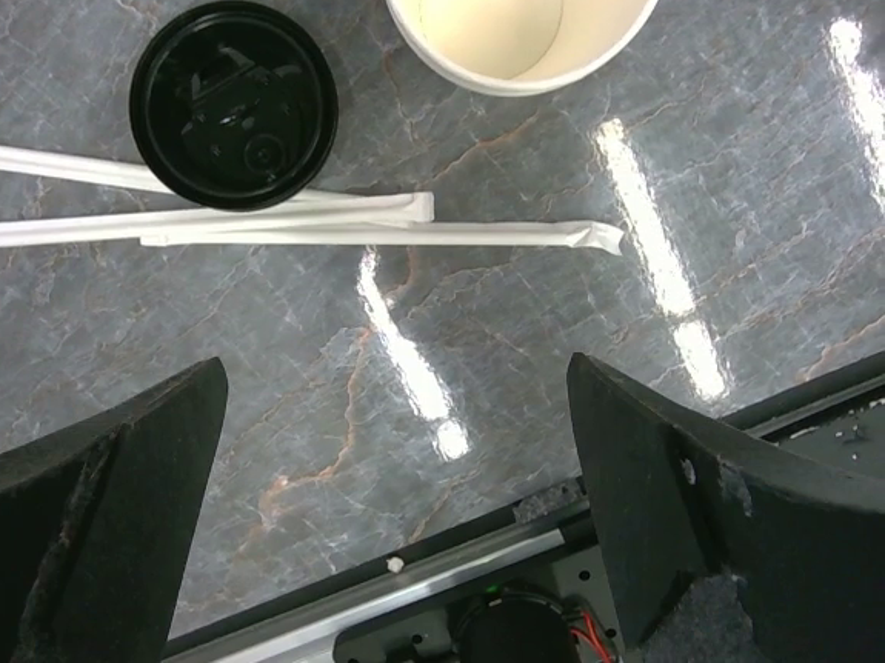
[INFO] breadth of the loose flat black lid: 9.1 cm
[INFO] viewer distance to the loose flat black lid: 27.4 cm
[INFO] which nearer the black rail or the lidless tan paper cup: the lidless tan paper cup
